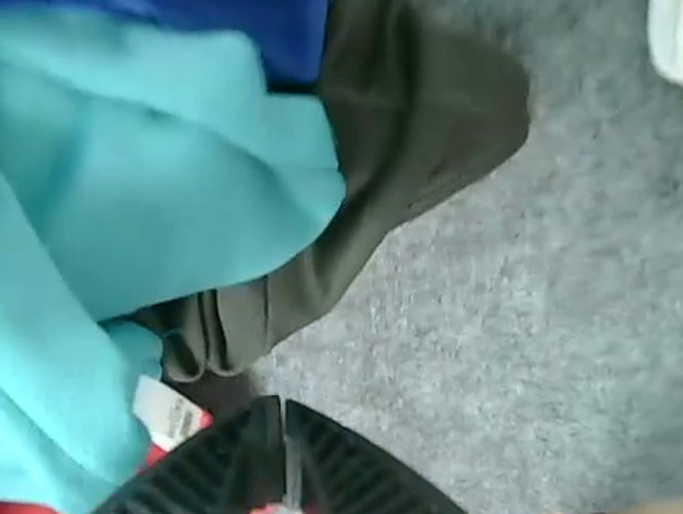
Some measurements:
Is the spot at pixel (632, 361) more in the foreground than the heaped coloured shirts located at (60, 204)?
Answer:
No.
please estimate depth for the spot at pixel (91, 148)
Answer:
About 11.9cm.
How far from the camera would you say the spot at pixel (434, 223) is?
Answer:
That's 20.9cm.
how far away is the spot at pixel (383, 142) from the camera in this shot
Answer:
17.6cm.
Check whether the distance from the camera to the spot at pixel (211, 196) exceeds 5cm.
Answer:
Yes.
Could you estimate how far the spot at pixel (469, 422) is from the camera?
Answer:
It's 22.4cm away.
